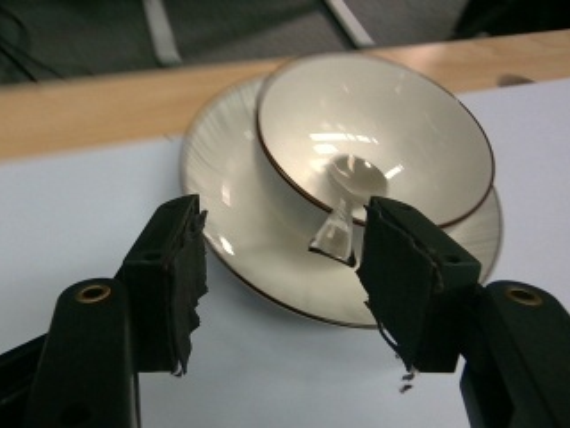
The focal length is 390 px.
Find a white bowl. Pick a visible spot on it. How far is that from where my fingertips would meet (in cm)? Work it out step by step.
Where the fingertips would meet: pixel (280, 239), depth ~ 11.4 cm
White bowl: pixel (346, 104), depth ~ 21.6 cm
Forward = object depth - fingertip depth = 21.6 - 11.4 = 10.2 cm
Right of the fingertips ~ 4.6 cm
Down from the fingertips ~ -6.9 cm
Distance = sqrt(forward**2 + right**2 + down**2) = sqrt(10.2**2 + 4.6**2 + (-6.9)**2) = 13.1 cm
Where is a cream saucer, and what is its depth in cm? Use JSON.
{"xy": [253, 216], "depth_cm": 22.1}
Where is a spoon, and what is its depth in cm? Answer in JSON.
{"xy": [357, 177], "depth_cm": 21.9}
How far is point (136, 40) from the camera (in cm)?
134.1
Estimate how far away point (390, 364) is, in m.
0.19
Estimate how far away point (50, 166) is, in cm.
23.9
